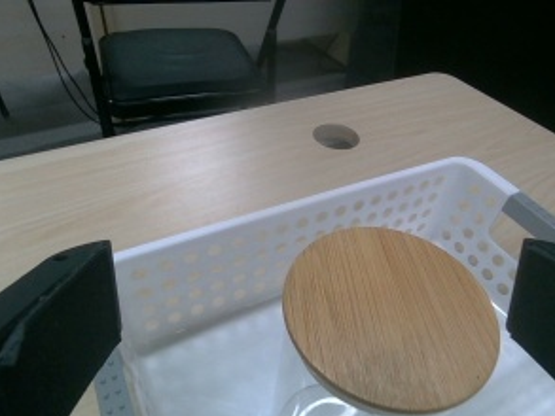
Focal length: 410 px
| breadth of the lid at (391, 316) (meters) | 0.067 |
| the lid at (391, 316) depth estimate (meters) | 0.126 |
